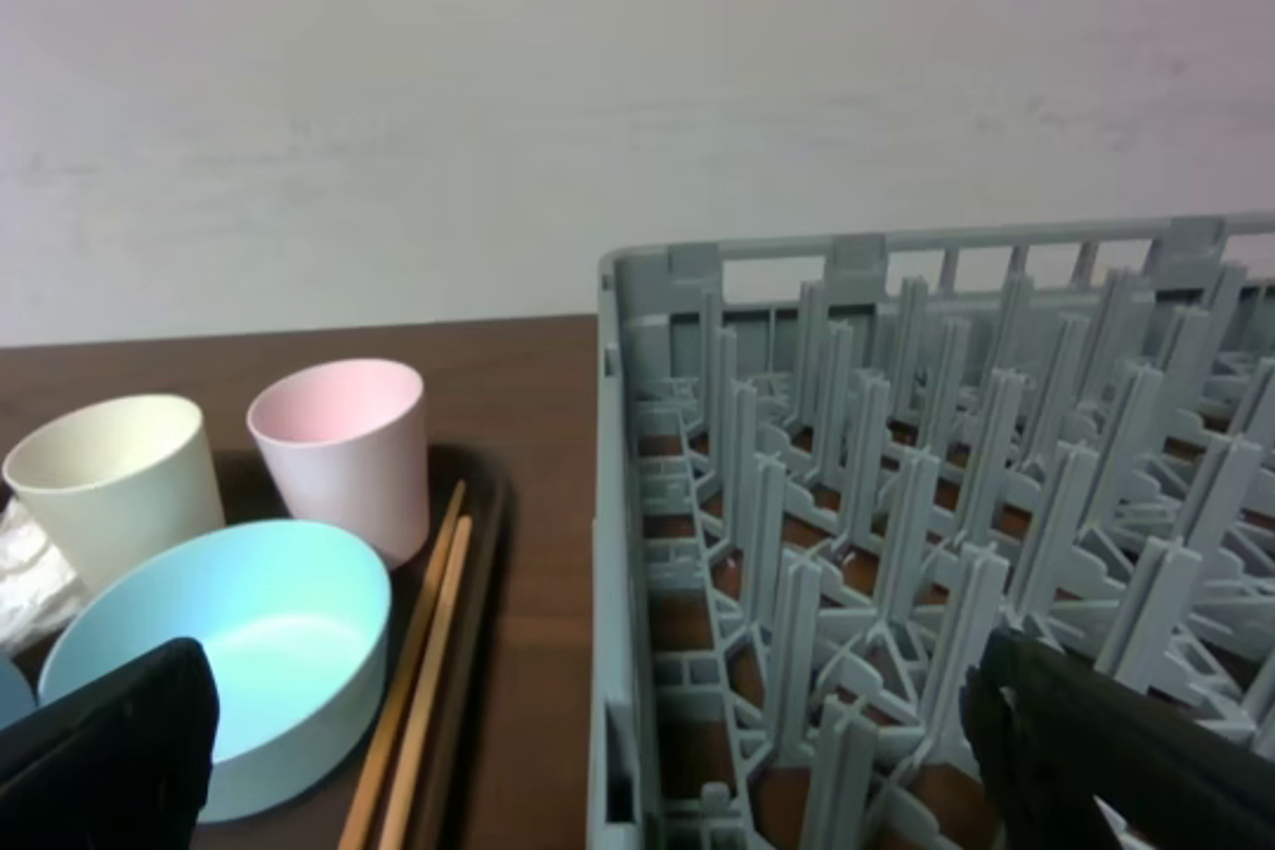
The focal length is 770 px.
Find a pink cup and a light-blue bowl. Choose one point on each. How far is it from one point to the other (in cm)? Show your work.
Pink cup: at (336, 416), depth ≈ 37.6 cm
Light-blue bowl: at (272, 589), depth ≈ 33.5 cm
Offset across the image ≈ 7.7 cm
Depth offset = 37.6 - 33.5 = 4.1 cm
Distance = sqrt(offset across the image^2 + depth offset^2) = sqrt(7.7^2 + 4.1^2) = 8.7 cm
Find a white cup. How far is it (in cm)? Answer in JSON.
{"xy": [105, 522], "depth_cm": 30.5}
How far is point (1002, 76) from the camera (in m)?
0.53
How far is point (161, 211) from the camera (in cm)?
59.7
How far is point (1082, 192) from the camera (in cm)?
56.4
